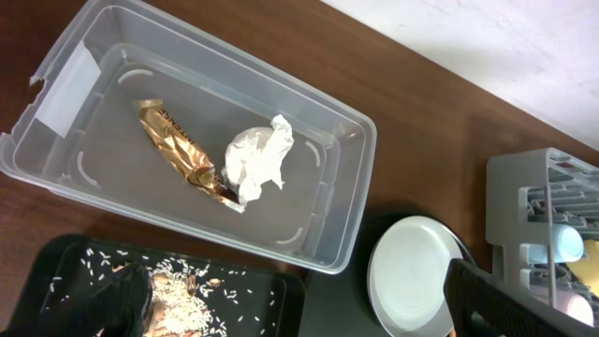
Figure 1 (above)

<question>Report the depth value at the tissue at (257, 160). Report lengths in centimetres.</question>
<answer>about 35.9 centimeters</answer>
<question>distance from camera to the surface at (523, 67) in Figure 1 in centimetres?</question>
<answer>about 55.3 centimeters</answer>
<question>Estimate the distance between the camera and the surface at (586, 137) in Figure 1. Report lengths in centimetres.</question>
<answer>about 72.9 centimeters</answer>
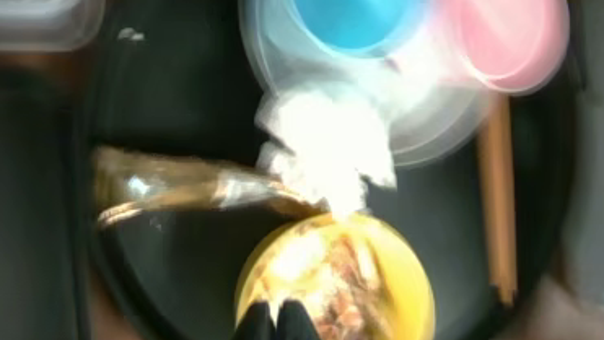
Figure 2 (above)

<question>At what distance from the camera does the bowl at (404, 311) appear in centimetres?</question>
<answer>about 32.2 centimeters</answer>
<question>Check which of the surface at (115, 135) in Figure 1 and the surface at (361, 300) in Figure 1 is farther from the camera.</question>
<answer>the surface at (361, 300) in Figure 1</answer>
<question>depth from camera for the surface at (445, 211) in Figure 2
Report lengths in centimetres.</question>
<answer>about 38.3 centimeters</answer>
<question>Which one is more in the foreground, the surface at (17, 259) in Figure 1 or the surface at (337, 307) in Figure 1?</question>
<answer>the surface at (17, 259) in Figure 1</answer>
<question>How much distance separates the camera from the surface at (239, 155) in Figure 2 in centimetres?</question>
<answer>about 32.6 centimeters</answer>
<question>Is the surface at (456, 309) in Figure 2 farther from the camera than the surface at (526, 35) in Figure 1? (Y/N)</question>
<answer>N</answer>
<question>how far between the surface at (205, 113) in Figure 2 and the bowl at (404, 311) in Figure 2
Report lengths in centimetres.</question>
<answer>about 16.8 centimeters</answer>
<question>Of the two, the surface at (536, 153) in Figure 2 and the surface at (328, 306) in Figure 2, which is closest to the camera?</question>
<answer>the surface at (328, 306) in Figure 2</answer>
